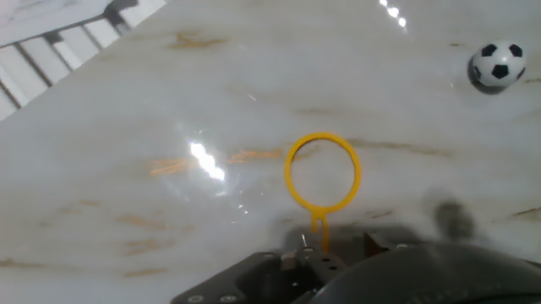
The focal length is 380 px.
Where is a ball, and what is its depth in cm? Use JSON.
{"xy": [499, 62], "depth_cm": 27.3}
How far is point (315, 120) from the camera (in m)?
0.289
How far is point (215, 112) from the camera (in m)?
0.284
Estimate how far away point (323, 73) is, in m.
0.294
